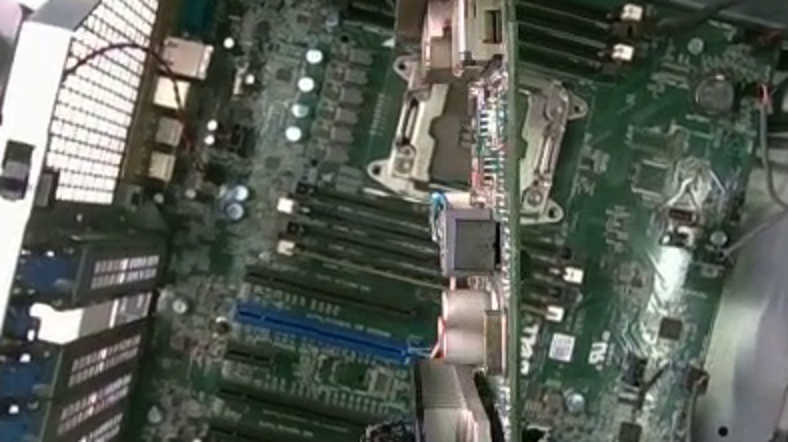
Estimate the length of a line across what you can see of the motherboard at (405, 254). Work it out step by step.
True size ≈ 29.4 cm
Edge pixels: (155, 202), (711, 318)
Apparent size = √((711 - 155)² + (318 - 202)²) = 568 px
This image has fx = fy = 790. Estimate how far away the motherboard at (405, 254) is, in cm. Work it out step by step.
Distance = focal length × true size / apparent size = 790 × 29.4 / 568 = 40.9 cm
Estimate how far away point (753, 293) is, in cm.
42.0
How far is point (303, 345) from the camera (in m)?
0.408
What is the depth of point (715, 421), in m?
0.422
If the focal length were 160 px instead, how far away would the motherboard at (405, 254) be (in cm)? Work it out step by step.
Distance = focal length × true size / apparent size = 160 × 29.4 / 568 = 8.3 cm
